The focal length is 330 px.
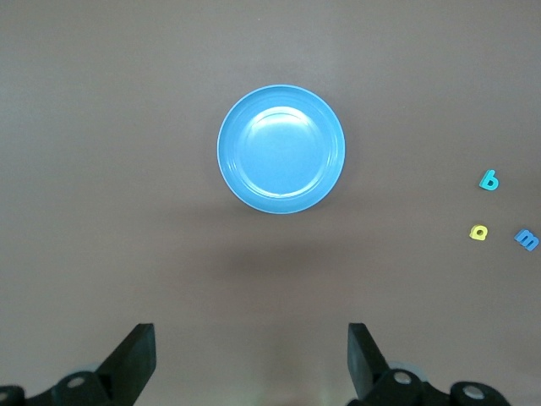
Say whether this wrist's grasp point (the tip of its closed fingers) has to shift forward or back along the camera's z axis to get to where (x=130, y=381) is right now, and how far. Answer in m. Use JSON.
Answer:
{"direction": "back", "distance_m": 0.038}

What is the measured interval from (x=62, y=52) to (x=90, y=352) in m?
0.527

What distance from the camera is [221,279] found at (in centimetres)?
57.9

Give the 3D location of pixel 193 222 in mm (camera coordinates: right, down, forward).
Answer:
(-134, 26, 556)

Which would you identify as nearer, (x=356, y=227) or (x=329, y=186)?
(x=329, y=186)

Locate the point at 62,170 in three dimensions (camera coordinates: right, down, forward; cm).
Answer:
(-35.0, -6.0, 53.9)

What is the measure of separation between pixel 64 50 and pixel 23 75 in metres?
0.079

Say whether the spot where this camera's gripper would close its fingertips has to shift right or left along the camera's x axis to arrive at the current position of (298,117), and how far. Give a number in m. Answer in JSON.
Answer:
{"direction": "right", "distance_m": 0.050}

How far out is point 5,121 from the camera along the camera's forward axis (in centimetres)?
52.2

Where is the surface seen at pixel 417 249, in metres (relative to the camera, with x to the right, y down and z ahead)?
(0.249, 0.075, 0.564)

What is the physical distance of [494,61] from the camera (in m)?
0.495

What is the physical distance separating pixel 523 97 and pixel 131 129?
62.0 cm

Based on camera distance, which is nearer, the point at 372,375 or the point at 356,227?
the point at 372,375

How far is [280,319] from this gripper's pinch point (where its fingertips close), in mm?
455

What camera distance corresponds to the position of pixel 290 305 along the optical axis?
58.9cm

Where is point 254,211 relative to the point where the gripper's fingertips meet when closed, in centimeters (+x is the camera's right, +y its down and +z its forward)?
(-2.0, -5.5, 38.7)

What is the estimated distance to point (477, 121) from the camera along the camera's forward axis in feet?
1.689

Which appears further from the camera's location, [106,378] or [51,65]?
[51,65]

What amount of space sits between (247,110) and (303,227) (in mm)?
213

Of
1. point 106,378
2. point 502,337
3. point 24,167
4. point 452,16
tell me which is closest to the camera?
point 106,378

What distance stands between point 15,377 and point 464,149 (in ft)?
2.995

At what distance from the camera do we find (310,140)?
0.520 meters

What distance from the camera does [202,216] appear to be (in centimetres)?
55.4

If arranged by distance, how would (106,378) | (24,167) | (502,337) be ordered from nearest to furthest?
(106,378)
(24,167)
(502,337)

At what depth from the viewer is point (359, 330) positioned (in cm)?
14.0

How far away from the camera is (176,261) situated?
1.880 feet

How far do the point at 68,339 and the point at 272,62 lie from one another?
0.616 metres
